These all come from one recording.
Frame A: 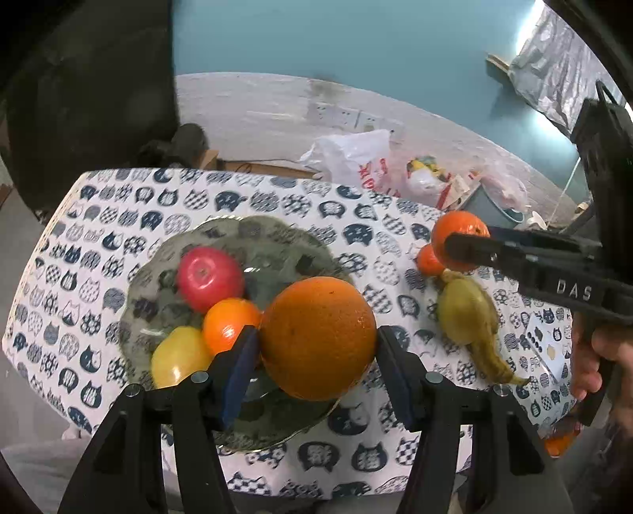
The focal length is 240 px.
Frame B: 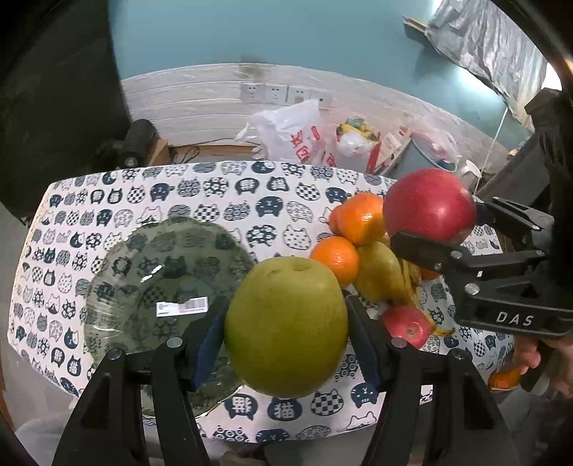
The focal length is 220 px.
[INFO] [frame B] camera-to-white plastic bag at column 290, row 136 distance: 26 inches
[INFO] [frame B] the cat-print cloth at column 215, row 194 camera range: 13 inches
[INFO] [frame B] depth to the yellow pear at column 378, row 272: 10 inches
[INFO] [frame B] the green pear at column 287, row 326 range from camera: 3 inches
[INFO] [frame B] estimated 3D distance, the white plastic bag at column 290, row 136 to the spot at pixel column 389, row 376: 29 inches
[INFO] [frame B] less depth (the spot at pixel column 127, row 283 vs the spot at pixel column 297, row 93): The spot at pixel column 127, row 283
